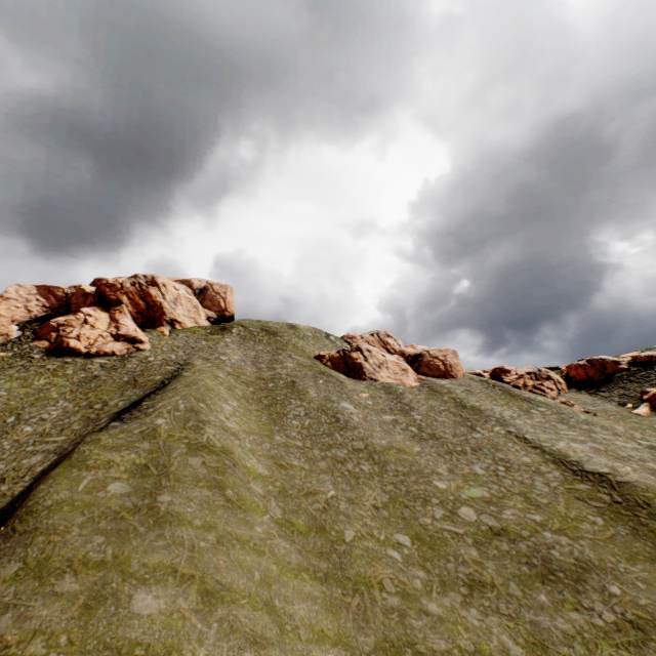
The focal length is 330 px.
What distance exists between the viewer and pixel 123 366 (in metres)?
45.3

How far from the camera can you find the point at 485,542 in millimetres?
20766

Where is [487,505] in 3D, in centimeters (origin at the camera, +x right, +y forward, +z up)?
(1167, 2402, -1302)

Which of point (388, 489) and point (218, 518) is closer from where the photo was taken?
point (218, 518)

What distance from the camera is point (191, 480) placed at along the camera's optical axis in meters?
20.1

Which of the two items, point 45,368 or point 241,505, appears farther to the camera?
point 45,368

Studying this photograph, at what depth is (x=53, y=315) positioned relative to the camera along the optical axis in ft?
182

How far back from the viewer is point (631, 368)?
180 ft

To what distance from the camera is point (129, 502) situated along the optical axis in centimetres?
1748

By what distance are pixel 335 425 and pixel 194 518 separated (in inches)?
723

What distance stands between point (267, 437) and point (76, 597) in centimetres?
1803

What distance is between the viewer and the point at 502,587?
17.7 metres

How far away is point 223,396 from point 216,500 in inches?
626

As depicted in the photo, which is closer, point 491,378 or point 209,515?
point 209,515

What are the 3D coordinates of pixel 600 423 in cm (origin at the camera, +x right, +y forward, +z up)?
(3233, 3897, -1139)

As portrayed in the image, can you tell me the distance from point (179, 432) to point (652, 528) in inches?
1270

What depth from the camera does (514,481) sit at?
88.3ft

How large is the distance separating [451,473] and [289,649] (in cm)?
1949

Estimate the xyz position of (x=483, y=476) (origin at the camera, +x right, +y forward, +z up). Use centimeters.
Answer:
(1315, 2777, -1254)

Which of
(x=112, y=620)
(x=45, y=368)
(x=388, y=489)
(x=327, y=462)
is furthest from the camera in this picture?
(x=45, y=368)

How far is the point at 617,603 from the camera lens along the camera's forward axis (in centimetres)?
1667

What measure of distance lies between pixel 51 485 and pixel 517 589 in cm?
2571

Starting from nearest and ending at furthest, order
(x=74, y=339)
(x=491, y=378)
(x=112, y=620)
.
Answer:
(x=112, y=620) < (x=74, y=339) < (x=491, y=378)
